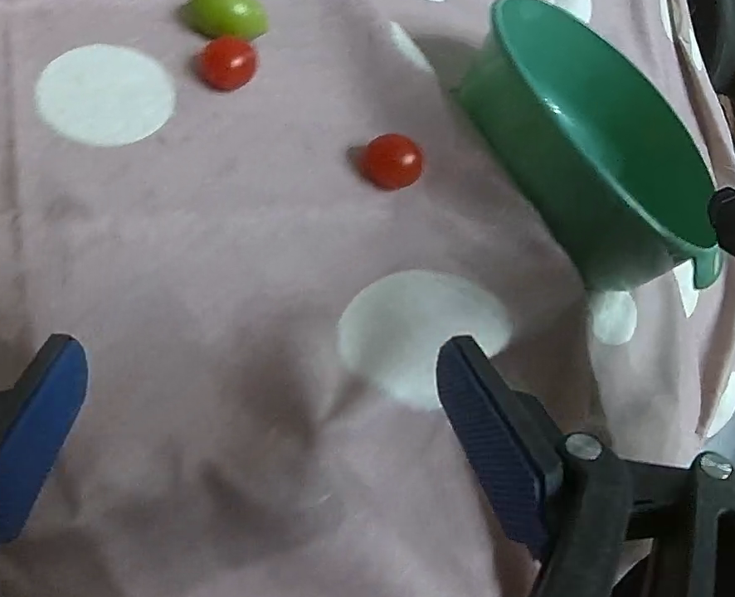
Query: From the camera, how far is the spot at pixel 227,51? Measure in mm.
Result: I'd estimate 218 mm.
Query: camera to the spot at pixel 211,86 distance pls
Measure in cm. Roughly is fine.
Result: Roughly 23 cm from the viewpoint.
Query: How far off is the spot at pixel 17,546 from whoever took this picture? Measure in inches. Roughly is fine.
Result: Around 4 in.
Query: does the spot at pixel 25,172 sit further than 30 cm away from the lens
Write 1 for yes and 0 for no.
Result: 0
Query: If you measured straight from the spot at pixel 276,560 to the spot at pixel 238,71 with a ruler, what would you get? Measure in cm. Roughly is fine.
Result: Best guess: 21 cm.
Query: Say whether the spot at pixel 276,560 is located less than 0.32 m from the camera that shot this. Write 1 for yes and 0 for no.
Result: 1
